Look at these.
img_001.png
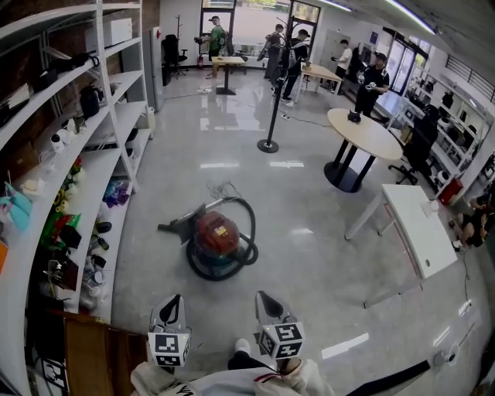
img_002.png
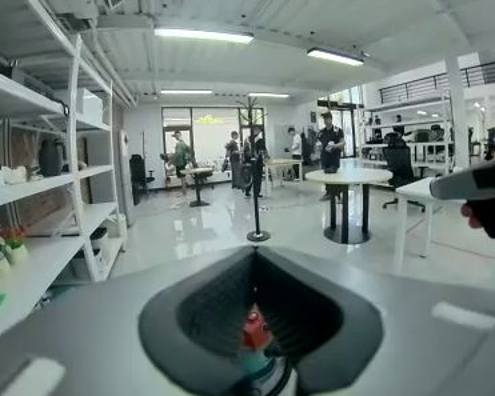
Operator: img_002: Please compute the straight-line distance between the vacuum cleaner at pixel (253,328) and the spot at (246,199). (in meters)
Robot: 3.52m
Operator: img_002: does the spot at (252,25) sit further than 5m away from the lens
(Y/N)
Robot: N
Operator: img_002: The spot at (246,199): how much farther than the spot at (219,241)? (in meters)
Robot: 1.85m
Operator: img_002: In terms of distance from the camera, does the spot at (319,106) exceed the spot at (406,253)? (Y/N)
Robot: Y
